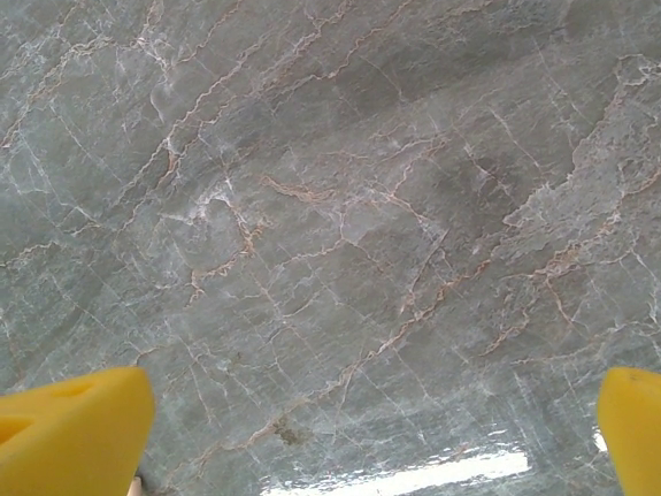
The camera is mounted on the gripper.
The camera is 16.6 centimeters above the countertop.
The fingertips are 7.8 centimeters off the countertop.
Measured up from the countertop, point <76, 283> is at 0.0 centimeters.
